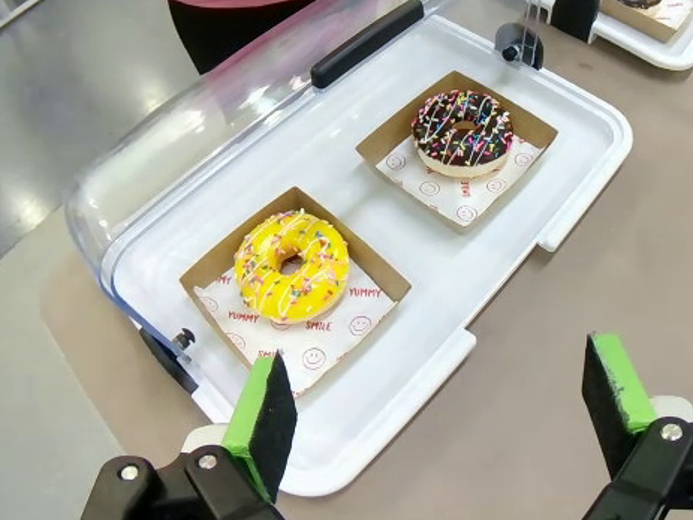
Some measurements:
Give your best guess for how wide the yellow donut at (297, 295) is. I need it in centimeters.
9.2
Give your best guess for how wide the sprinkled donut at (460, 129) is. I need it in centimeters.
9.1
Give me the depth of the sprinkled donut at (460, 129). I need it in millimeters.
486
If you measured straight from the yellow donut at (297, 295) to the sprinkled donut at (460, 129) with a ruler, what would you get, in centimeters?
20.6
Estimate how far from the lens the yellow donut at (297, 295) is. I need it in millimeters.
402
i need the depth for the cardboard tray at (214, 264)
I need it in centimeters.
43.2
